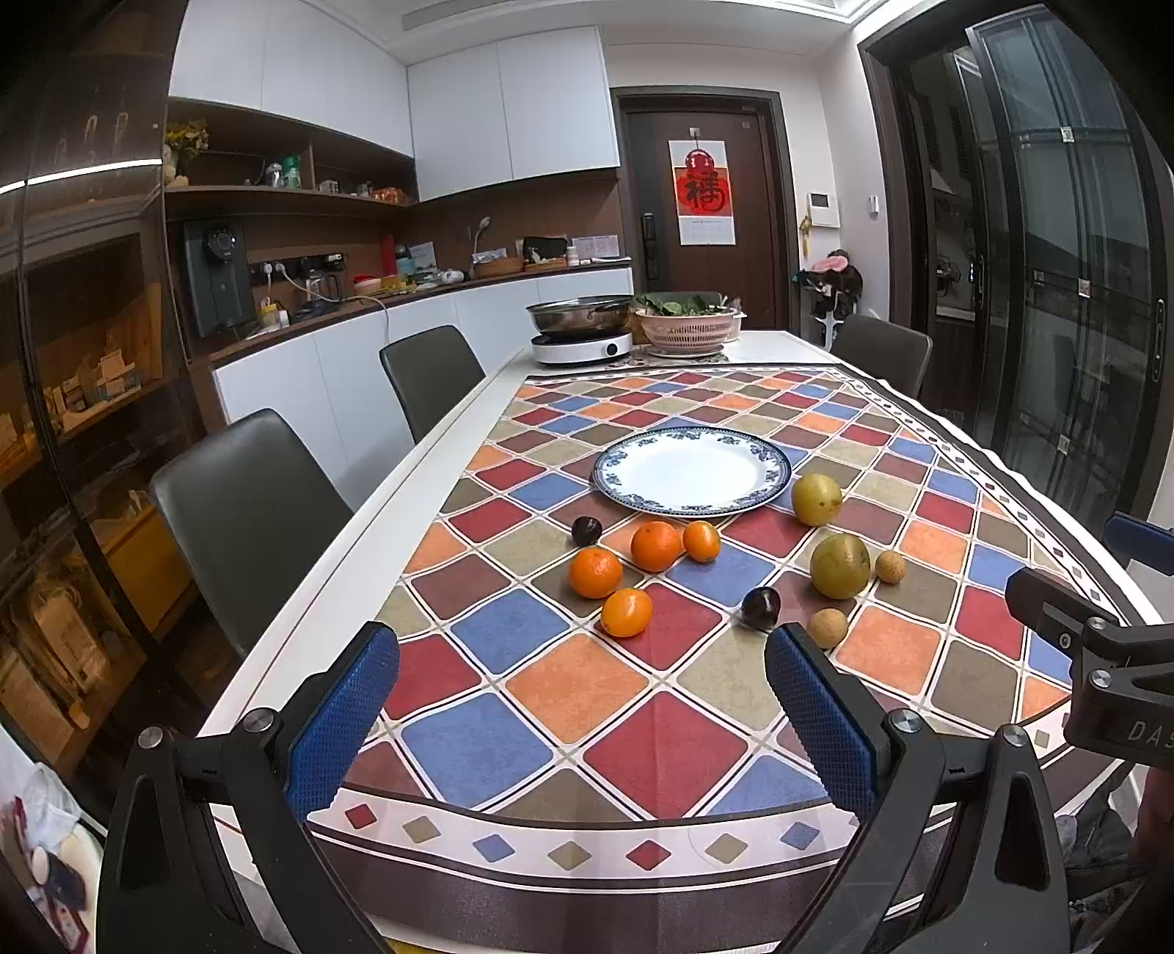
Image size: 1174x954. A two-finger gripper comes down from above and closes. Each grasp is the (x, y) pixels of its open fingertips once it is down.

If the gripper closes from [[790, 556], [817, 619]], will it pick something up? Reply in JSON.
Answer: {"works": false, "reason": "slips"}

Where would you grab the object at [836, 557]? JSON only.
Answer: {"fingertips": [[789, 579], [883, 575]]}

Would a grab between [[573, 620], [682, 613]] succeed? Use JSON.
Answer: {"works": true}

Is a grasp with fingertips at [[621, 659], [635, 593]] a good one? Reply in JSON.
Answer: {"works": true}

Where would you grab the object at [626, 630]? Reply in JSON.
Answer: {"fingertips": [[593, 624], [661, 619]]}

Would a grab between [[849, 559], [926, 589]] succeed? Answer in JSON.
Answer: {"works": true}

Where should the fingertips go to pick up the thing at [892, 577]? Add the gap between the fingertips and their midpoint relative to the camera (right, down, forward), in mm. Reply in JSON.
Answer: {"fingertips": [[858, 559], [918, 589]], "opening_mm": 60, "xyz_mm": [245, 60, 298]}

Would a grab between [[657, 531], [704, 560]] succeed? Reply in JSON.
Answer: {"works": false, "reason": "slips"}

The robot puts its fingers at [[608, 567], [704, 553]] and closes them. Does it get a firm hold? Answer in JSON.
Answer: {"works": false, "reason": "blocked"}

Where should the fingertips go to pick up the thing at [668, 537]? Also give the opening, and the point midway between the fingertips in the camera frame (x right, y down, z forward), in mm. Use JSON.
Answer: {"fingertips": [[618, 545], [699, 572]], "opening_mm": 77, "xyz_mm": [60, 48, 359]}

